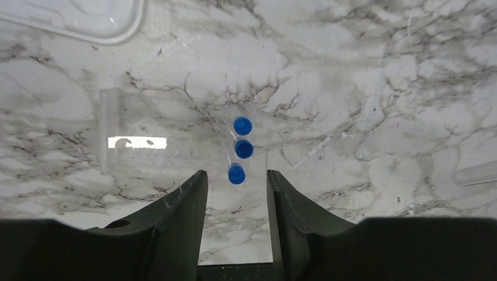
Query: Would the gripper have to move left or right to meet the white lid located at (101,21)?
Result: left
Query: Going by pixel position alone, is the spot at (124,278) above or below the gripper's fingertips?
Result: below
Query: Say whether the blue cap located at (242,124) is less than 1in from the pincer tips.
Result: no
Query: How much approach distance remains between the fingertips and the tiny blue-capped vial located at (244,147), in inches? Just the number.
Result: 1.4
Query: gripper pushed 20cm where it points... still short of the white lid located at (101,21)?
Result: no
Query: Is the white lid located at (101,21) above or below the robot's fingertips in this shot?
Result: above
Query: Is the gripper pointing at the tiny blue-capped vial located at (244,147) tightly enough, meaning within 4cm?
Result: yes
